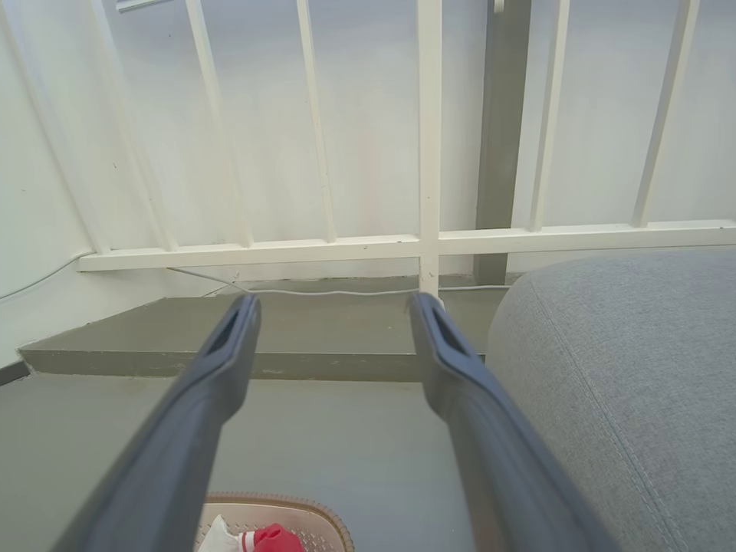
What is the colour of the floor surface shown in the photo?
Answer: Grey
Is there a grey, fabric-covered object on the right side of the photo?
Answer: Yes, there is.
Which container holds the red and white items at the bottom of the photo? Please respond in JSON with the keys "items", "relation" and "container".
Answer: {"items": "red and white items", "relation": "in", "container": "beige basket"}
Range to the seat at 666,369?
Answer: 317 mm
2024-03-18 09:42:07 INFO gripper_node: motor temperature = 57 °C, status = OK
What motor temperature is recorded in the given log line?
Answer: 57 °C
